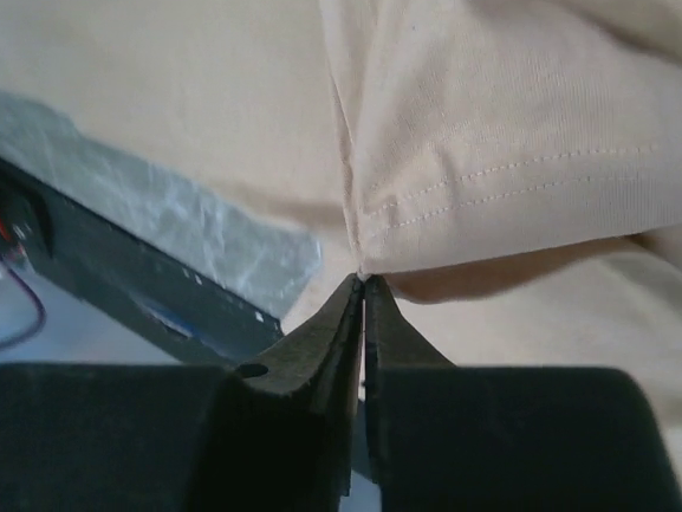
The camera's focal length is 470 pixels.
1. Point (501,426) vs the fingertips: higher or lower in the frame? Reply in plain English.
Point (501,426) is lower in the frame.
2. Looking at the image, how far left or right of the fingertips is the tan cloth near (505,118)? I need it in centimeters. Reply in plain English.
4.3 cm to the right or so.
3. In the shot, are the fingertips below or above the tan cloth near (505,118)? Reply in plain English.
In the shot, the fingertips are below the tan cloth near (505,118).
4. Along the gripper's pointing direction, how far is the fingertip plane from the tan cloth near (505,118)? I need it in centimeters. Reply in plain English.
3.4 cm or so.
